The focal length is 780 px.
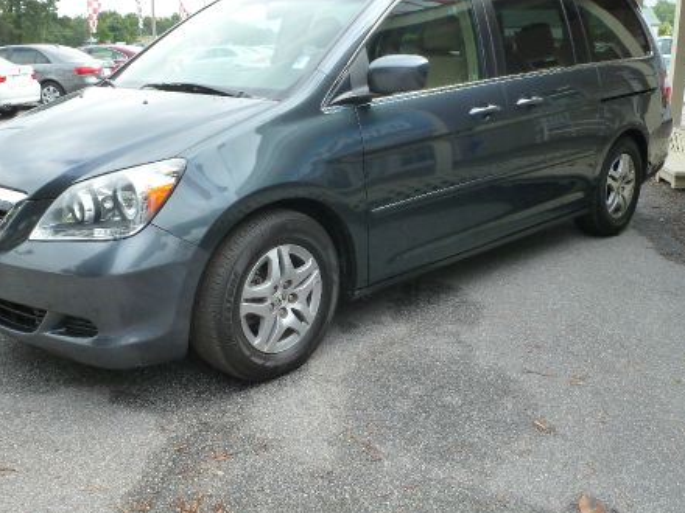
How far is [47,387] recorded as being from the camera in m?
3.28

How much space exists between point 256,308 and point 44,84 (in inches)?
603

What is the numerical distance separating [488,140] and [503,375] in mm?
1349

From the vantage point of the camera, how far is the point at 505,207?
446 centimetres

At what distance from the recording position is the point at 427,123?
381cm

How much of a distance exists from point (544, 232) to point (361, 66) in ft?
9.08

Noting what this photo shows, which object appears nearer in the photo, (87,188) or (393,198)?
(87,188)

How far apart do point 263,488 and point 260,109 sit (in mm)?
1557

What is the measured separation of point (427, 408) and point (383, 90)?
137cm

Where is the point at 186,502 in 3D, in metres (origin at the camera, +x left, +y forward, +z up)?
(0.51, 2.54, -0.80)

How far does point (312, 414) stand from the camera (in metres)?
3.12

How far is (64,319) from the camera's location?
298 centimetres

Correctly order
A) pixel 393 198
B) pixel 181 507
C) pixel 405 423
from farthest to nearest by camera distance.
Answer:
pixel 393 198, pixel 405 423, pixel 181 507

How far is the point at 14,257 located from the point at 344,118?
150 cm

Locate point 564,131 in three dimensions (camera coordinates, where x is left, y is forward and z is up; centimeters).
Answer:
(-135, 478, 77)

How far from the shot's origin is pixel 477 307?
4.29 m

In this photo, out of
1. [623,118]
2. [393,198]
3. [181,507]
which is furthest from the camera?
[623,118]

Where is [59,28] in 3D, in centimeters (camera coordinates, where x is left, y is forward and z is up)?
(2754, 7481, 2224)

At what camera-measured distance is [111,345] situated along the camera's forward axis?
2.92 m

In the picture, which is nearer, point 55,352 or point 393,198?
point 55,352

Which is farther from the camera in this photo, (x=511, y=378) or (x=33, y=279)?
(x=511, y=378)

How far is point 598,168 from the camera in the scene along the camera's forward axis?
5248mm

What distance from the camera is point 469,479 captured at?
268 centimetres
